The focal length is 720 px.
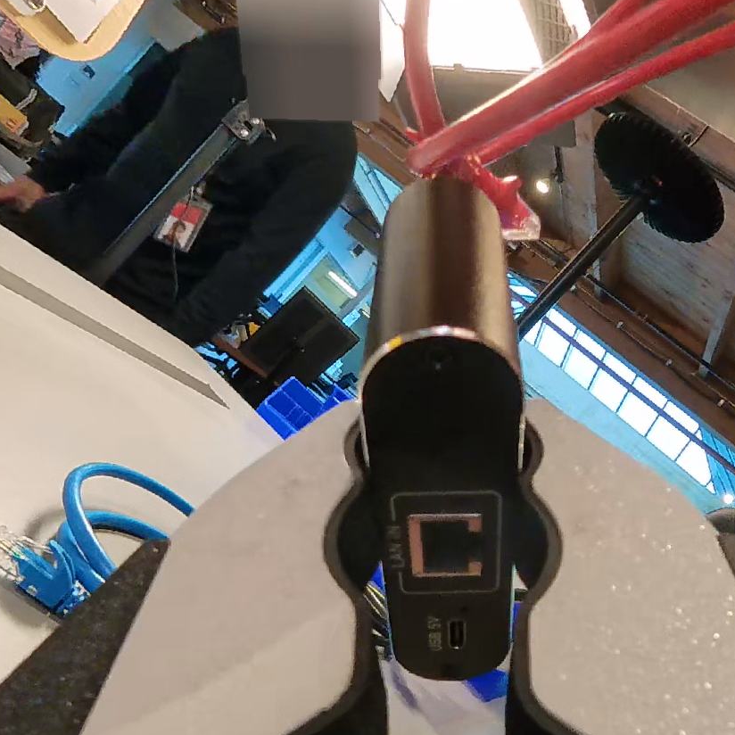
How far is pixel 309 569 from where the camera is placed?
86 millimetres

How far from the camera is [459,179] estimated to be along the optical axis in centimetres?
13.9

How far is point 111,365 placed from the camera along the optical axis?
1.920 ft

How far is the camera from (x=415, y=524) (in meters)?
0.113

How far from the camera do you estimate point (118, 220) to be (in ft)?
4.582

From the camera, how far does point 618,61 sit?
0.116 metres

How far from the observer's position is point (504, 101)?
124 millimetres

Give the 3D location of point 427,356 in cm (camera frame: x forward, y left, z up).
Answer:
(10.1, -0.9, 0.1)

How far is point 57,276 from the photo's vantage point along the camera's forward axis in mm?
740

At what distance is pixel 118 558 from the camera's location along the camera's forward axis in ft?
0.979
